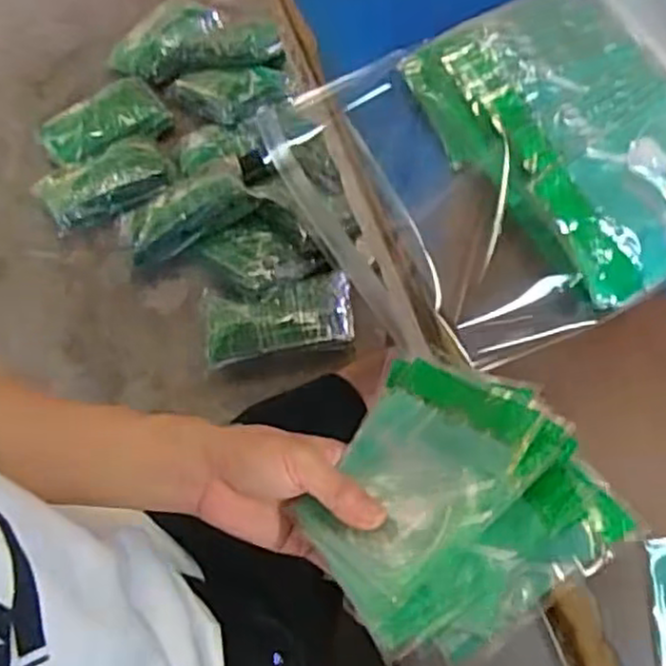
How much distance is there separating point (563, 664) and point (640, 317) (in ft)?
0.77

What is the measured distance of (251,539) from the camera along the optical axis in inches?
17.88

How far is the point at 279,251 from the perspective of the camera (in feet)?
4.46

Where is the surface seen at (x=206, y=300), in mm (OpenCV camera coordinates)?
(-243, -63, 1375)

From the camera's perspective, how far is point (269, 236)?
138.2 centimetres

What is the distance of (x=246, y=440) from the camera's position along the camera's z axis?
17.73 inches

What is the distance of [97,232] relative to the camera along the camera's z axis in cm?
148.8

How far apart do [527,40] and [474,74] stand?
48 millimetres

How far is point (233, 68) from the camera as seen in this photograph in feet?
5.23

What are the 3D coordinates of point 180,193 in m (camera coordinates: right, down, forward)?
(-0.304, -0.277, 1.418)

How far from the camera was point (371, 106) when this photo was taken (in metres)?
0.62

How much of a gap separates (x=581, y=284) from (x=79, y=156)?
134.3cm

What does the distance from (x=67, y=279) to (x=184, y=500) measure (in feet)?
3.60

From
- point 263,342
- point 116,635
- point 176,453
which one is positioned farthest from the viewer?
point 263,342

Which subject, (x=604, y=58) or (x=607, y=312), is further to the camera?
(x=604, y=58)

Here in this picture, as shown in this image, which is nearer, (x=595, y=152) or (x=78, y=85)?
(x=595, y=152)

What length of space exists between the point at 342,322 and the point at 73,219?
0.63 m

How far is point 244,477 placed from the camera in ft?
1.44

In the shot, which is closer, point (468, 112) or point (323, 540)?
point (323, 540)

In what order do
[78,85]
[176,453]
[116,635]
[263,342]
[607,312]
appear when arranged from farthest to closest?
[78,85], [263,342], [607,312], [176,453], [116,635]

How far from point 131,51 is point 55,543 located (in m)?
1.62

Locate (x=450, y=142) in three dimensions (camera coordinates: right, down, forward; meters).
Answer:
(0.096, -0.156, 0.582)

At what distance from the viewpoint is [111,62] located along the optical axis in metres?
1.74
